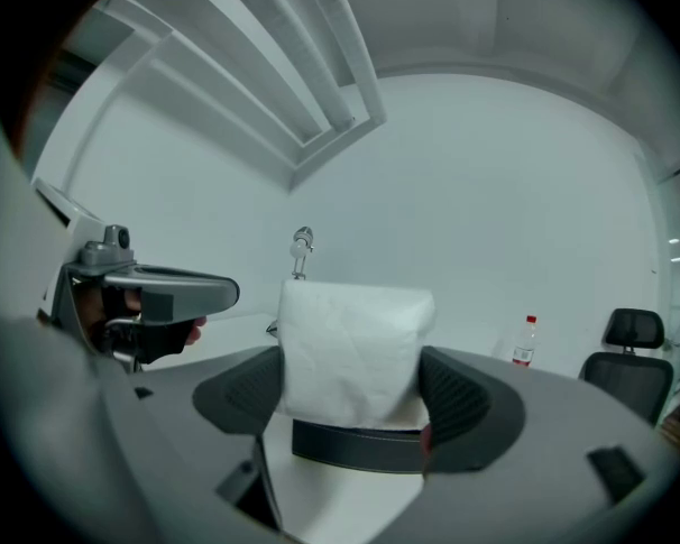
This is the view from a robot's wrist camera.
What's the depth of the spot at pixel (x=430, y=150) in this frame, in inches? Depth: 24.2 in.
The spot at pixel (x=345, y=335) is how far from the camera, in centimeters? Looks like 8.0 cm.
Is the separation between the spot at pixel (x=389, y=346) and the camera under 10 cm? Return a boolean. true
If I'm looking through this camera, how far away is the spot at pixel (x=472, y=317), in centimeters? The depth is 51.9 cm.
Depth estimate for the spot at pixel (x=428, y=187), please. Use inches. Its depth is about 24.2 in.
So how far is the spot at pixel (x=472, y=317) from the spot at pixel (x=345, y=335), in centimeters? Around 67.4 cm, point to point.
